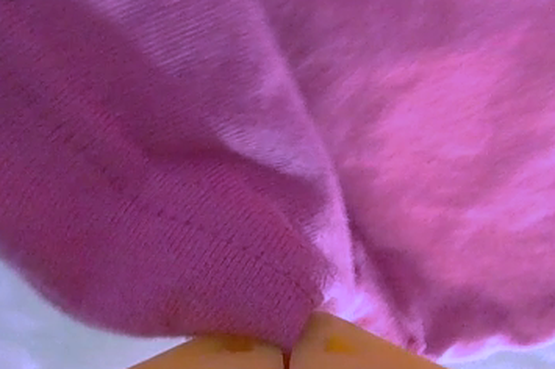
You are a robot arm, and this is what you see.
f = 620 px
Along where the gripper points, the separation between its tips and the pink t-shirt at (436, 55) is 0.05 metres.
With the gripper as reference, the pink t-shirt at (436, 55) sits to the right.
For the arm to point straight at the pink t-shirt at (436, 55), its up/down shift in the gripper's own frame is 0.02 metres up.
